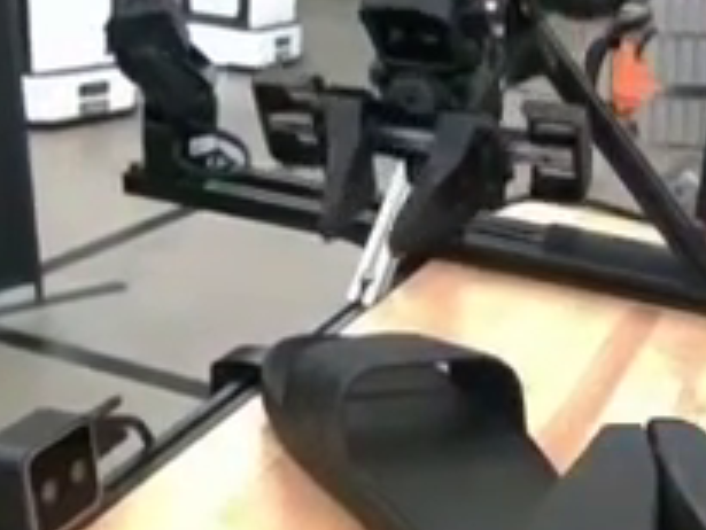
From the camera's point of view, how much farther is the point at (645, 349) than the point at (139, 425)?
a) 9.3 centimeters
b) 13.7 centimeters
b)

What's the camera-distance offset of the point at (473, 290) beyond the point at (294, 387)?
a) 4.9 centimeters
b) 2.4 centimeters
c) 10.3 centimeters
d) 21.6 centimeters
d)

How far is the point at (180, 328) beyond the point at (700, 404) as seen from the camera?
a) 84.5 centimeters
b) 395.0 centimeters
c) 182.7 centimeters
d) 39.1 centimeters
c)

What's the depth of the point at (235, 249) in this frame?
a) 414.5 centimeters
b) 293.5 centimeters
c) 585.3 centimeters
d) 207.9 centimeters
b)

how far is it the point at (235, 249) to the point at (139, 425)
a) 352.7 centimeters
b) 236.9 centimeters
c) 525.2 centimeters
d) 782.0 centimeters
b)

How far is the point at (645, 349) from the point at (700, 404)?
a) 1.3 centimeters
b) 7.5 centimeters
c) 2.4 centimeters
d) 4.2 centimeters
b)

